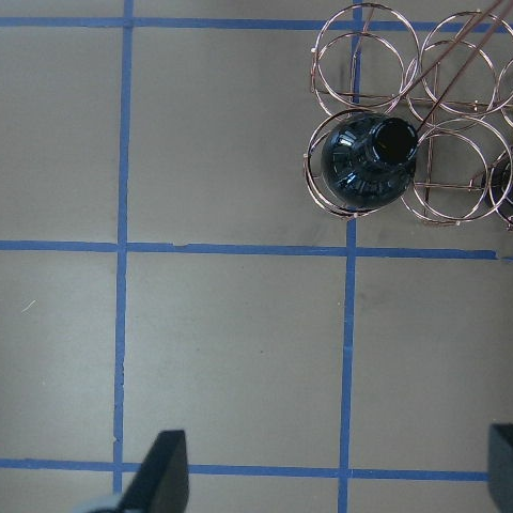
Along where the gripper points, the separation between its tips and the bottle at (370, 150) is 12.4 cm.
Relative to where the jaws point in the wrist view, the bottle at (370, 150) is 10.7 cm up.
The bottle at (370, 150) is positioned to the gripper's right.
